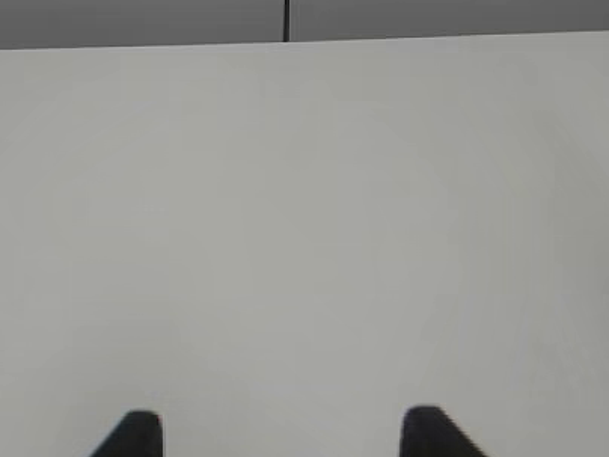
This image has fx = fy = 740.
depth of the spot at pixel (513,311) The camera is 41.1 cm from the spot at pixel (513,311).
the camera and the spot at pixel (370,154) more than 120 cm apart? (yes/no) no
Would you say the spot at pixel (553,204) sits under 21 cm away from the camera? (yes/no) no
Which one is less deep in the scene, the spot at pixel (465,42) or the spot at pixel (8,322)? Pretty sure it's the spot at pixel (8,322).
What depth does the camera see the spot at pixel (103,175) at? It's 48.1 cm away.
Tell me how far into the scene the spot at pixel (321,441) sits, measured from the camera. Somewhere near 34.7 cm.
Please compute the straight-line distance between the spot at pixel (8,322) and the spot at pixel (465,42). I'd say 42.7 cm.
